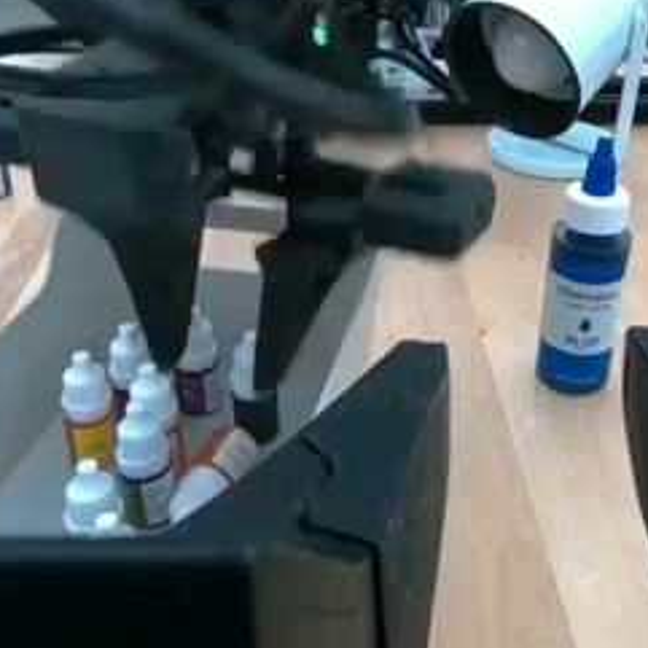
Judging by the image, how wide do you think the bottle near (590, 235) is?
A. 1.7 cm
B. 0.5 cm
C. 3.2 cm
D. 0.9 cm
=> C
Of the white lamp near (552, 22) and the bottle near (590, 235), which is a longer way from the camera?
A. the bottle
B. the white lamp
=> B
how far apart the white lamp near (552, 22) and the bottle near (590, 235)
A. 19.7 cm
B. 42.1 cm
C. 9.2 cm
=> A
